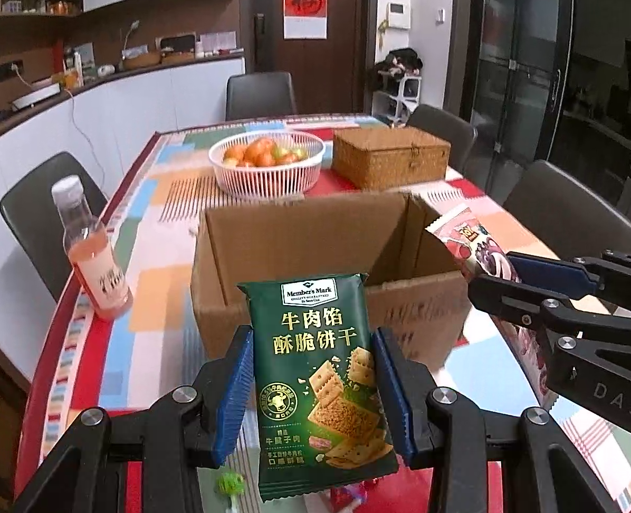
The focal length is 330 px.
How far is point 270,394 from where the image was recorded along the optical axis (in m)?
0.103

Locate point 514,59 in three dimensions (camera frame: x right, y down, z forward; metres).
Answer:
(1.064, -1.043, 1.252)

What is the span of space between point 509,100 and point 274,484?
1935mm

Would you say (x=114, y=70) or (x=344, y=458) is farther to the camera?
(x=114, y=70)

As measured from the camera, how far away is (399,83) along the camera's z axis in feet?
6.442

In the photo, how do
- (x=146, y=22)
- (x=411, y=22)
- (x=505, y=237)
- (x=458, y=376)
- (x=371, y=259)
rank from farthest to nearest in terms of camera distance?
(x=411, y=22)
(x=146, y=22)
(x=505, y=237)
(x=371, y=259)
(x=458, y=376)

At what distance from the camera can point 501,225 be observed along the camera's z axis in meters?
0.577

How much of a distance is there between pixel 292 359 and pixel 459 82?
2156 millimetres

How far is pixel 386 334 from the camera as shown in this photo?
0.108 metres

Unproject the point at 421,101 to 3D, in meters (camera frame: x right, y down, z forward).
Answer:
(0.768, -1.120, 2.076)

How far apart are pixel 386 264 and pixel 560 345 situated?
316mm

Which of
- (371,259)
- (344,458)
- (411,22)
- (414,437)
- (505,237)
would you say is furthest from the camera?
(411,22)

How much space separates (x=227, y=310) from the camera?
202 mm

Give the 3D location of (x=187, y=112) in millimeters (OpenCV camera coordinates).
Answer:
(-786, -885, 1746)

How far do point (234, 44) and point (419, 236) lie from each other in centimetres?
207.4

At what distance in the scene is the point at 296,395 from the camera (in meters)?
0.102

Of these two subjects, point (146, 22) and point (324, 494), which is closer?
point (324, 494)

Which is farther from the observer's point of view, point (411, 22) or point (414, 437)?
point (411, 22)

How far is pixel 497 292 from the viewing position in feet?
0.423

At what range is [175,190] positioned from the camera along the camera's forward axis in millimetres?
672

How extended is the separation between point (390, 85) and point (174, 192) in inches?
77.96

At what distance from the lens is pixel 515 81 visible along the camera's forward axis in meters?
1.308
